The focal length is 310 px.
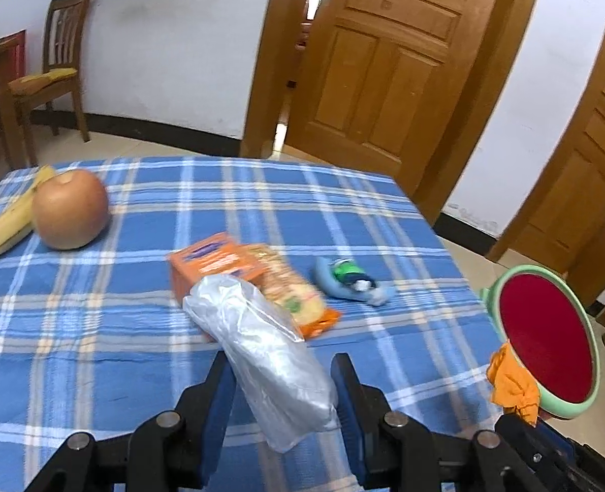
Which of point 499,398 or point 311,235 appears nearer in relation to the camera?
point 499,398

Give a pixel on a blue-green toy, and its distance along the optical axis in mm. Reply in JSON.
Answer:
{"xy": [354, 285], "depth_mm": 240}

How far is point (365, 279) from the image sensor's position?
24.1 centimetres

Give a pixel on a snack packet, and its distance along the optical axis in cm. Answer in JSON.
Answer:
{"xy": [295, 294], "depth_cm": 22.1}

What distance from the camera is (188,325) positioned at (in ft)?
0.664

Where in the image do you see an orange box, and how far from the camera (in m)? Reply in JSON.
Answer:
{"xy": [210, 262], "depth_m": 0.192}

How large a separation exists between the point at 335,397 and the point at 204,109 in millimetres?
1514

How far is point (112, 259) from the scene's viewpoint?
0.226 metres

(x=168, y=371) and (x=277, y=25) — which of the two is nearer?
(x=168, y=371)

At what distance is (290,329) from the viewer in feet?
0.369

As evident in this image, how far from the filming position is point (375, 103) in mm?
1423

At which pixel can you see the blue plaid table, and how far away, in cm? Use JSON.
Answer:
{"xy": [86, 331], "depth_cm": 17.3}

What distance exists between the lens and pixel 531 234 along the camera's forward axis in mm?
1527

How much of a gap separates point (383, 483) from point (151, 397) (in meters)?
0.152

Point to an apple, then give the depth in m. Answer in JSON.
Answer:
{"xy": [70, 216], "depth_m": 0.194}

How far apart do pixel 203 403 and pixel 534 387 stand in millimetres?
193

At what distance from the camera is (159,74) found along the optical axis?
4.103ft

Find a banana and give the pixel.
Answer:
[4,230]

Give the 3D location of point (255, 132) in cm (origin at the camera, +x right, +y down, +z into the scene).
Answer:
(-21.2, -52.8, 137.5)

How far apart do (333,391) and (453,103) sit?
151.5cm

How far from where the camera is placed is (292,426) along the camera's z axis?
0.100 meters

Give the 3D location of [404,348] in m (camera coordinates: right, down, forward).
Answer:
(0.083, 0.081, 0.232)
